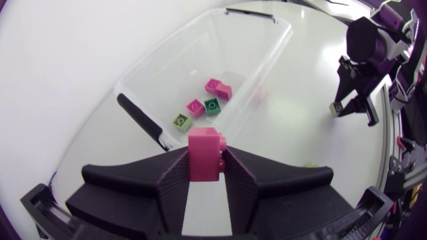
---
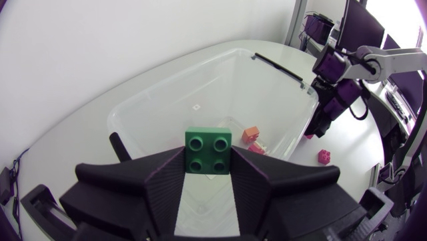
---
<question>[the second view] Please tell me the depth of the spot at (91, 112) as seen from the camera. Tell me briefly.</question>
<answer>The camera is 39.0 centimetres from the spot at (91, 112).</answer>
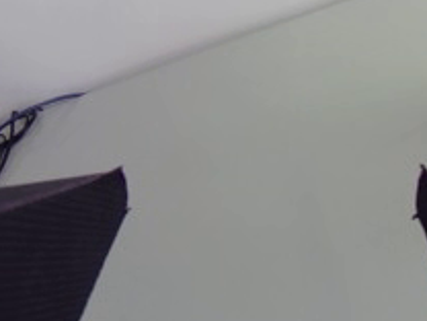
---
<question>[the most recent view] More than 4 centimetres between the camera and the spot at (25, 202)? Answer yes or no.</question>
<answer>yes</answer>
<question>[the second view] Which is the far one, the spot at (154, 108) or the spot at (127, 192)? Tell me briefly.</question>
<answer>The spot at (154, 108) lies farther out.</answer>
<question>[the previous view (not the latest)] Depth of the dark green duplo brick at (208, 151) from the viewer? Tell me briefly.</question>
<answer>The depth is 9.9 centimetres.</answer>
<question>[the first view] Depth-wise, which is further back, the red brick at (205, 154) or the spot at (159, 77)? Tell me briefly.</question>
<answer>The spot at (159, 77) is further.</answer>
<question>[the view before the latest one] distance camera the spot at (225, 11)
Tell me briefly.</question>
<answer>60.6 centimetres.</answer>
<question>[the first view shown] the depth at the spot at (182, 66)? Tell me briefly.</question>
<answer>About 29.8 centimetres from the camera.</answer>
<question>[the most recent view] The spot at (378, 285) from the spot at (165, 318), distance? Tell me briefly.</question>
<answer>roughly 17.7 centimetres</answer>
